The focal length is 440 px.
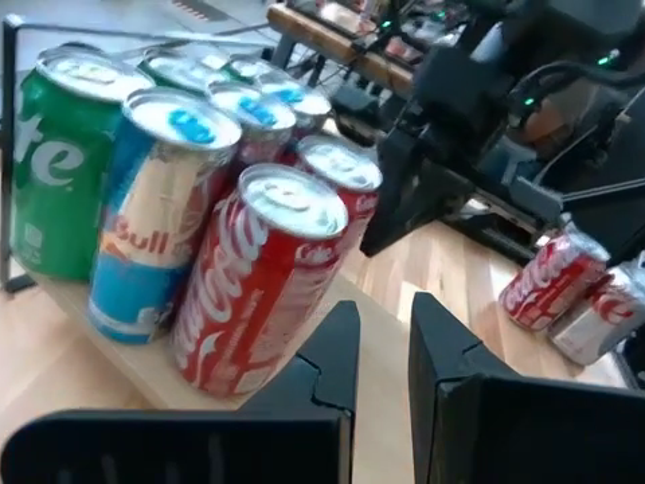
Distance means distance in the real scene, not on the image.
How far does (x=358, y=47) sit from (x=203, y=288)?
1604 mm

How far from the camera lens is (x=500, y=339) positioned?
0.501 meters

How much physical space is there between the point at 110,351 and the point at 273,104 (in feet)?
0.564

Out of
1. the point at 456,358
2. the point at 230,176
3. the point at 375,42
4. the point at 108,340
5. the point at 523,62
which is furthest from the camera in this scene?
the point at 375,42

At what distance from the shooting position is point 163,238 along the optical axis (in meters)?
0.203

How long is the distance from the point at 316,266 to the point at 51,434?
0.157 meters

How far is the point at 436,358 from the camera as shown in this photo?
7.4 cm

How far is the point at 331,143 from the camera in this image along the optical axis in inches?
10.06

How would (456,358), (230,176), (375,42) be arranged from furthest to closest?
(375,42) > (230,176) > (456,358)

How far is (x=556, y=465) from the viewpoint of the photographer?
42mm

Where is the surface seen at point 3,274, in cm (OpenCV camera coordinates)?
(-21.3, 2.2, 28.6)

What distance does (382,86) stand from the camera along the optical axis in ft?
5.285

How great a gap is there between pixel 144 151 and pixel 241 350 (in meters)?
0.105

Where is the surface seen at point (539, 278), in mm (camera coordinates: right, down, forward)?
(255, 43, 511)

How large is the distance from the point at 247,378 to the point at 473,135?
0.212m

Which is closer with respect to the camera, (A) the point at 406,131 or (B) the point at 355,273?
(A) the point at 406,131

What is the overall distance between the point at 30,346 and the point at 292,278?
19.3 cm

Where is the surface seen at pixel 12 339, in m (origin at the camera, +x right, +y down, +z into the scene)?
(-0.194, 0.061, 0.267)

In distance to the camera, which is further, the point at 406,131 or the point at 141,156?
the point at 406,131

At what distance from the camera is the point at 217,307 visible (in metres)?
0.207

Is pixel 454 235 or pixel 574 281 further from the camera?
pixel 454 235

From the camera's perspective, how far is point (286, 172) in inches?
8.32

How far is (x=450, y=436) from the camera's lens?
2.16 inches
